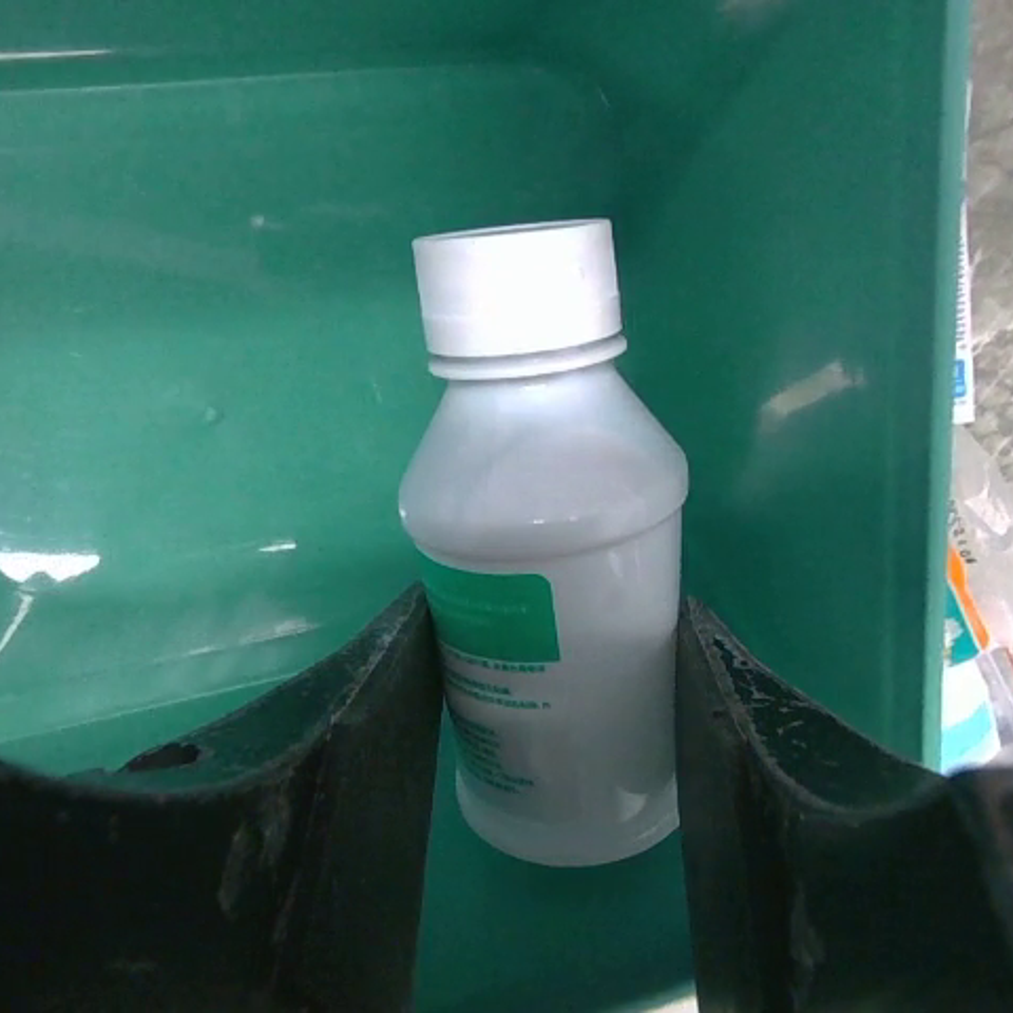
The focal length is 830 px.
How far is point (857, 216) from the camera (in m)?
0.11
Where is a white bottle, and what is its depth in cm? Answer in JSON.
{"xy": [543, 490], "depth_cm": 11.2}
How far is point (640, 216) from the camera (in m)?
0.19
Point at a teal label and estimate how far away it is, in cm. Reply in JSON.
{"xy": [497, 617], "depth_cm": 11.8}
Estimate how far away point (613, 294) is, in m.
0.12
